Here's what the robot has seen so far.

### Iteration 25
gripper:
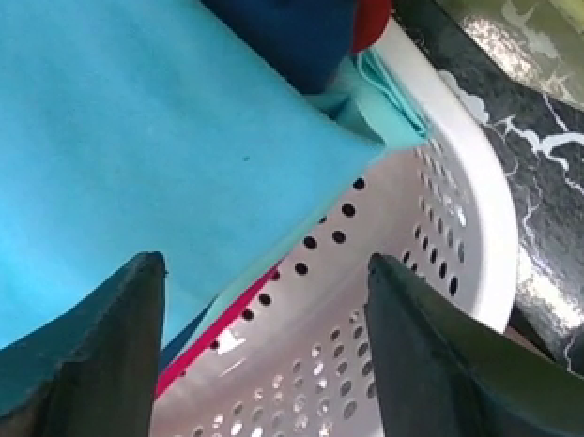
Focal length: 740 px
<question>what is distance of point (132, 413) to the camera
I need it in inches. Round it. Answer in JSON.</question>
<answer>{"estimate_in": 5}</answer>
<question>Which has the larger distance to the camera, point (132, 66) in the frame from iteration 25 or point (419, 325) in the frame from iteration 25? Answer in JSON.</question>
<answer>{"estimate": "point (132, 66) in the frame from iteration 25"}</answer>

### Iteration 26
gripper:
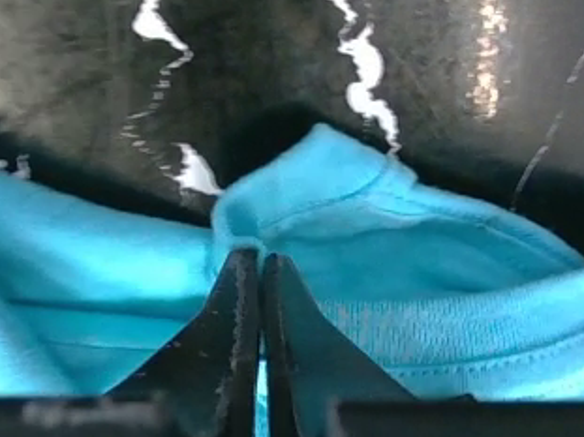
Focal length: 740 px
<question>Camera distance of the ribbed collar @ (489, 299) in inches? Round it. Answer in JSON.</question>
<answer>{"estimate_in": 6}</answer>
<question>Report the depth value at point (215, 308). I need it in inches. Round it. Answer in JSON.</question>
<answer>{"estimate_in": 4}</answer>

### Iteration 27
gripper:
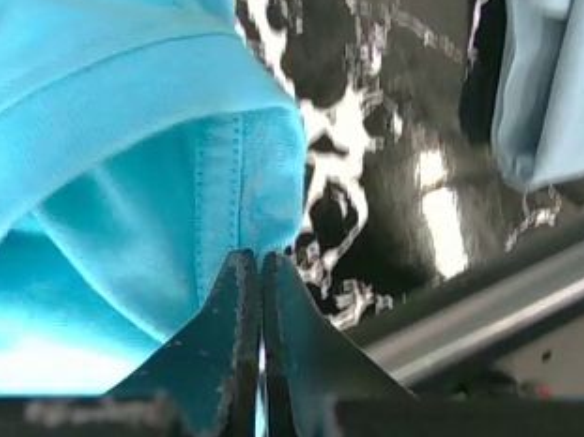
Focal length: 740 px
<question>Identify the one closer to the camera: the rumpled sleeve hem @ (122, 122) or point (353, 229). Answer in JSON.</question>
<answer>{"estimate": "rumpled sleeve hem @ (122, 122)"}</answer>
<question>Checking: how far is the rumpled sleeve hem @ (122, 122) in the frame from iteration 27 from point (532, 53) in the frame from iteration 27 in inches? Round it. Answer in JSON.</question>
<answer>{"estimate_in": 6}</answer>

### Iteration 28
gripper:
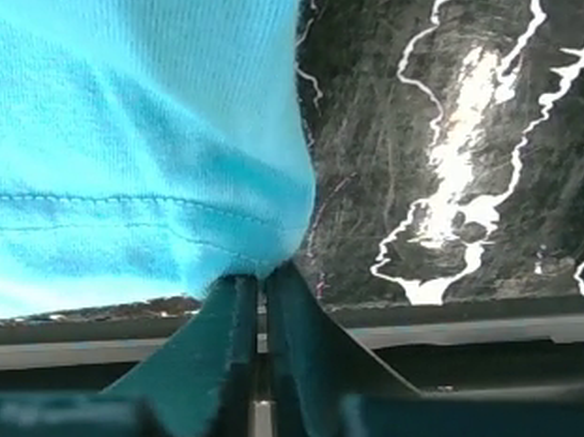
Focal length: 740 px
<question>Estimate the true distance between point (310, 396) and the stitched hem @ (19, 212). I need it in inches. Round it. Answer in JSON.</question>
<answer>{"estimate_in": 3}</answer>
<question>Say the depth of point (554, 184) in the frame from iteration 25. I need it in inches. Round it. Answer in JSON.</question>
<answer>{"estimate_in": 12}</answer>

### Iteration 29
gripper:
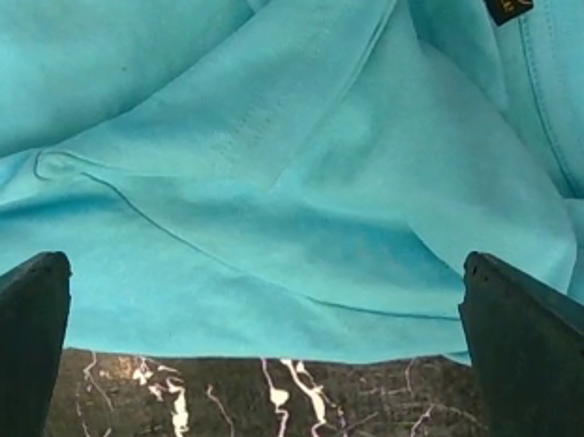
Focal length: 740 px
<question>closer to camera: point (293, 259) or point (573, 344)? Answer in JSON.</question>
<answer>{"estimate": "point (573, 344)"}</answer>
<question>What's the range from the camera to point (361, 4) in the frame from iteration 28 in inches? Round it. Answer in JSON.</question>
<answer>{"estimate_in": 4}</answer>
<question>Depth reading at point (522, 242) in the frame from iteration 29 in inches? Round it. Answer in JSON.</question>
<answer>{"estimate_in": 9}</answer>
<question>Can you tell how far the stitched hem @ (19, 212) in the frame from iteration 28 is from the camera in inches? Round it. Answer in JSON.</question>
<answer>{"estimate_in": 5}</answer>
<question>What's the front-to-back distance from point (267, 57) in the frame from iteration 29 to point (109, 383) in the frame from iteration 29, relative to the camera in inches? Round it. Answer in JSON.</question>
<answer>{"estimate_in": 3}</answer>
